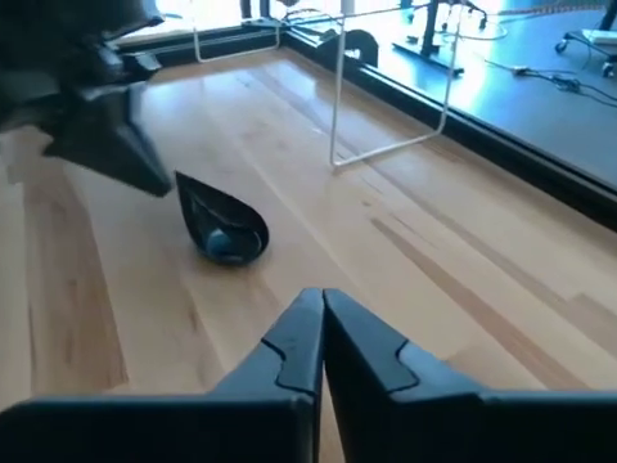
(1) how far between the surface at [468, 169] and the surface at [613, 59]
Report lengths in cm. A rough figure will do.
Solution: 341 cm
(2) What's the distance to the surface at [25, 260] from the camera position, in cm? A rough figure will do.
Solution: 27 cm
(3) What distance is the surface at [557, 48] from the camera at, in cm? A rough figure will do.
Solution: 330 cm
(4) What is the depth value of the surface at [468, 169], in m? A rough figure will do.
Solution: 0.36 m
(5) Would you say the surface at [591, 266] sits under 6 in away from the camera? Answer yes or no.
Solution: No
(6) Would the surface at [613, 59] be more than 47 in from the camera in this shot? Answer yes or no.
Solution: Yes
